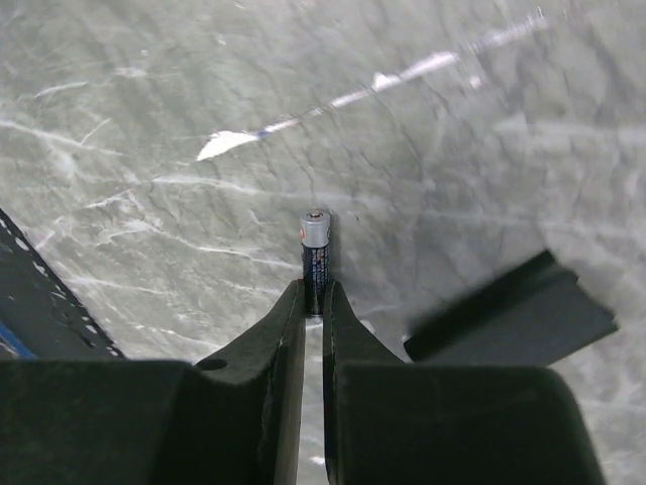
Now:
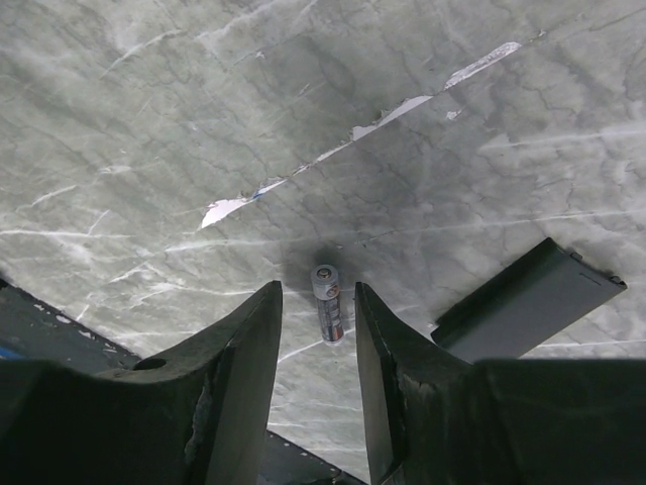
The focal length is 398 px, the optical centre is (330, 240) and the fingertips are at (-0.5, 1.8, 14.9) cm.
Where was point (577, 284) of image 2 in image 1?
[571, 309]
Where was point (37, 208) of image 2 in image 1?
[40, 101]
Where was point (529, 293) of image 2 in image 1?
[517, 310]
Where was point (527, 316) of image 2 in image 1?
[510, 341]
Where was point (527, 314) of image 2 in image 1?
[511, 338]
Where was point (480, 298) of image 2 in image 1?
[465, 310]
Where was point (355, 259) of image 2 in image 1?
[344, 232]
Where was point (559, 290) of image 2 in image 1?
[550, 313]
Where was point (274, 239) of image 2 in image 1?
[266, 190]
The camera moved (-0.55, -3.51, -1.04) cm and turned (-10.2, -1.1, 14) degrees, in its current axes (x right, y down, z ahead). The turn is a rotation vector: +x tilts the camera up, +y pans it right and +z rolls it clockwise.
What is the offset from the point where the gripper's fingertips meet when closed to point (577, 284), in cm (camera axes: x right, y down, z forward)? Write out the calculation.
In image 1: (571, 309)
Lens distortion: small
Without the rotation = (571, 309) rotated by (10.2, 1.1, -14) degrees = (582, 177)
Disparity in y = 177 − 284 = -107 px
Pixels from centre = 177 − 240 = -63 px
Depth = (focal length × move down − pixels from centre × move ahead) / disparity = (398 × (-3.51) − (-63) × (-1.04)) / (-107) = (-1396.98 − 65.52) / (-107) = -1462.5 / (-107) = 13.7 cm
Right of the camera = (x − centre x) × depth / focal length = (577 − 330) × 13.7 / 398 = 8.5 cm
Down from the camera = (y − centre y) × depth / focal length = (284 − 240) × 13.7 / 398 = 1.5 cm
Offset = (right, down, depth) − fingertips = (8.5, 1.5, 13.7) − (-0.5, 1.8, 14.9) = (9.0, -0.3, -1.2) cm
If I closed now, would that point be between the fingertips? no
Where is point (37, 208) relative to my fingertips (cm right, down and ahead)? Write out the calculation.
In image 1: (40, 101)
Lens distortion: small
Without the rotation = (40, 101) rotated by (10.2, 1.1, -14) degrees = (-2, 99)
Disparity in y = 99 − 208 = -109 px
Pixels from centre = 99 − 240 = -141 px
Depth = (focal length × move down − pixels from centre × move ahead) / disparity = (398 × (-3.51) − (-141) × (-1.04)) / (-109) = (-1396.98 − 146.64) / (-109) = -1543.62 / (-109) = 14.2 cm
Right of the camera ≈ -10.6 cm
Down from the camera ≈ -1.1 cm
Offset = (right, down, depth) − fingertips = (-10.6, -1.1, 14.2) − (-0.5, 1.8, 14.9) = (-10.1, -2.9, -0.7) cm
If I closed now, would that point be between the fingertips? no
